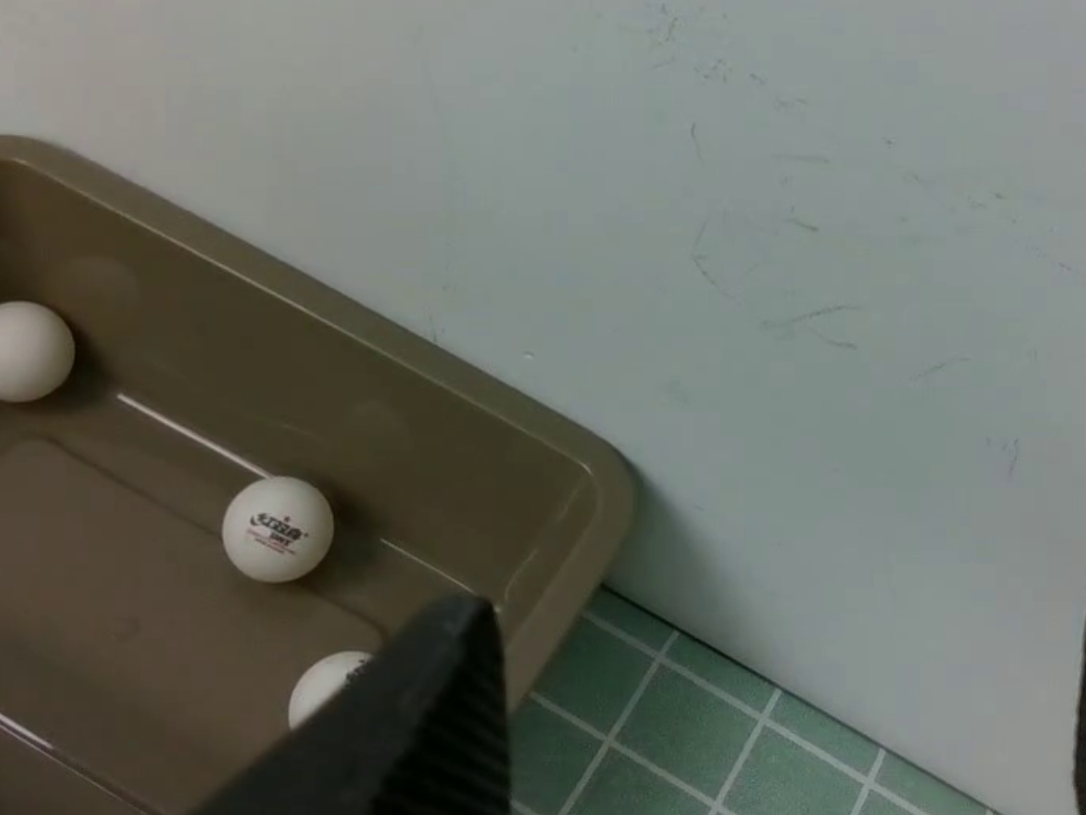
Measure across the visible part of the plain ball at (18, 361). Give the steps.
True size: about 3.9 cm
Edge pixels: (18, 301), (18, 401)
Apparent size = 401 - 301 = 100 px
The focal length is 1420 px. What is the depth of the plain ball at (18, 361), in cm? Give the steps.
Depth = focal length * true size / apparent size = 1420 * 3.9 / 100 = 55.4 cm
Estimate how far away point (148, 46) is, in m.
0.498
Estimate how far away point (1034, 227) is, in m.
0.377
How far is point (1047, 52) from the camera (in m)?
0.342
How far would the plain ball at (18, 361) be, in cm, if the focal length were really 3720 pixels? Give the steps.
Depth = focal length * true size / apparent size = 3720 * 3.9 / 100 = 145.1 cm
